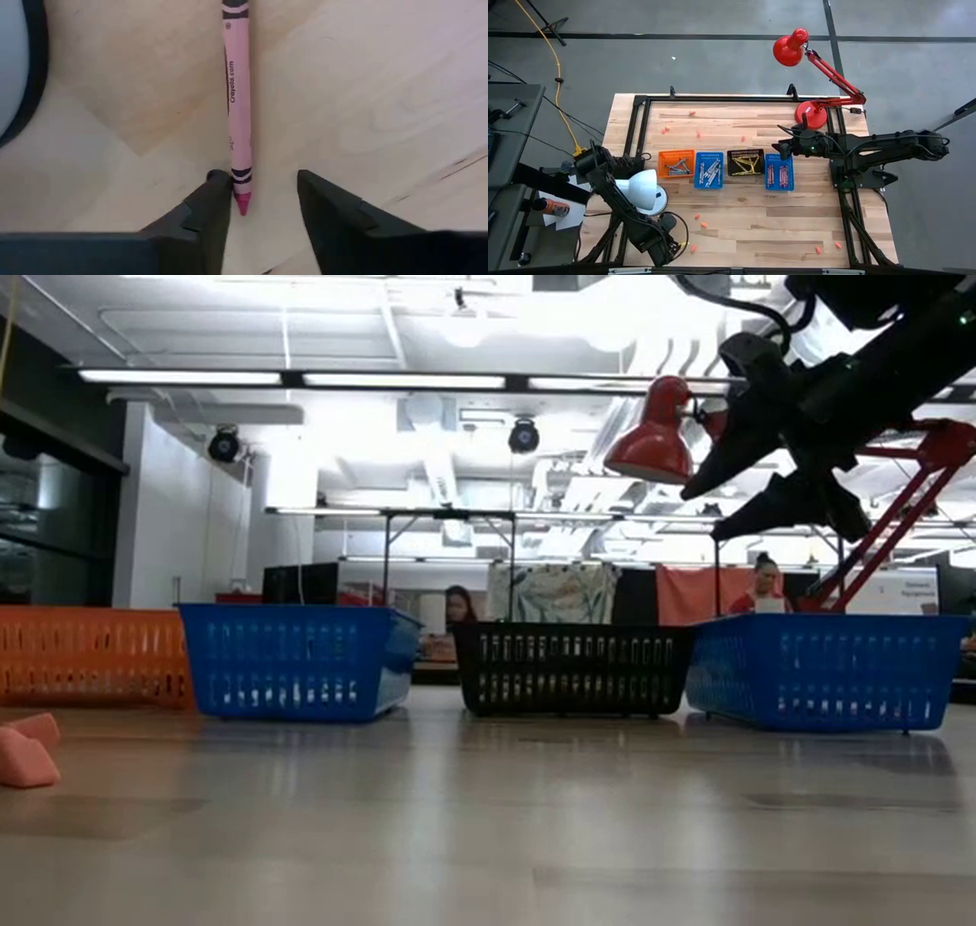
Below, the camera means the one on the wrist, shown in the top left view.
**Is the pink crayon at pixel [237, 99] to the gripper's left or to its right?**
left

